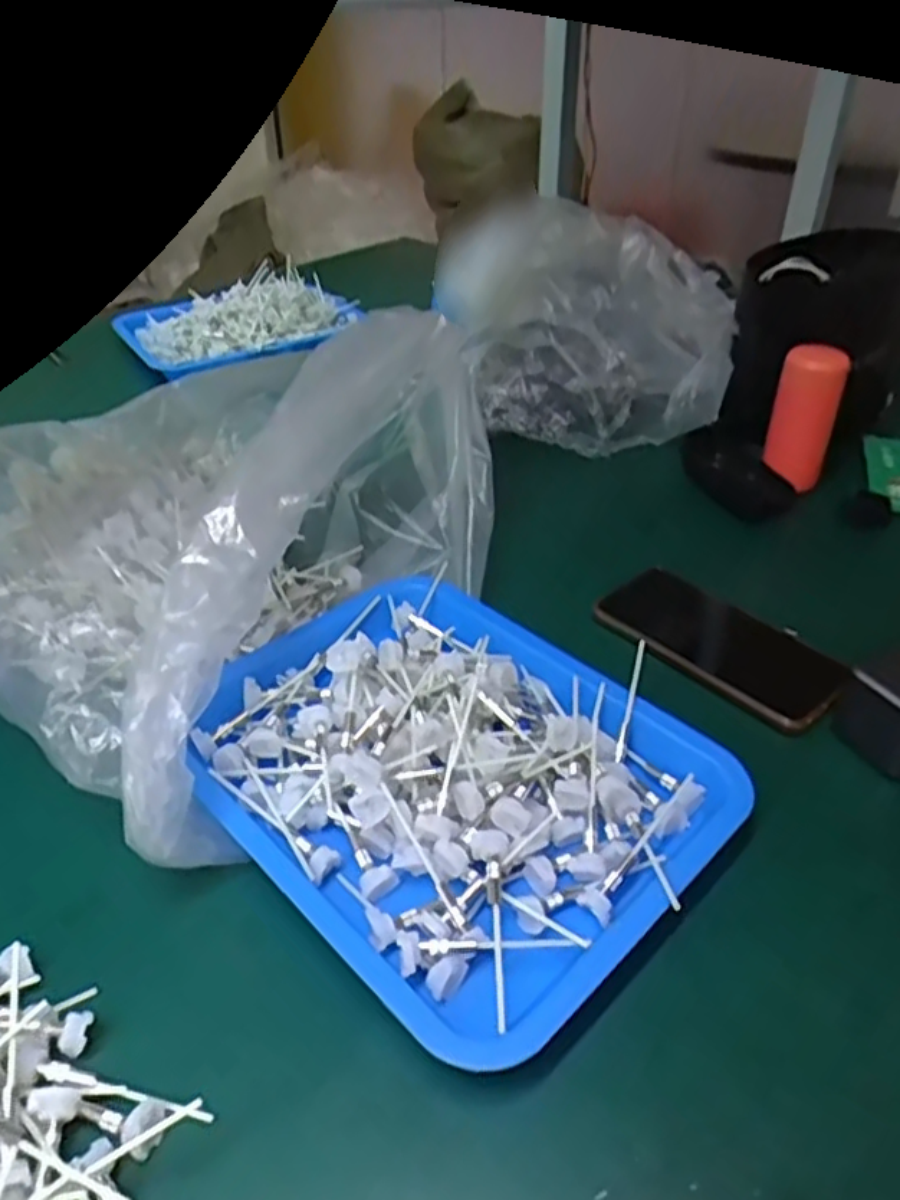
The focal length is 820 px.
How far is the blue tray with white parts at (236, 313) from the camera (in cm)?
101.9
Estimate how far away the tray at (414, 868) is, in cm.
45.3
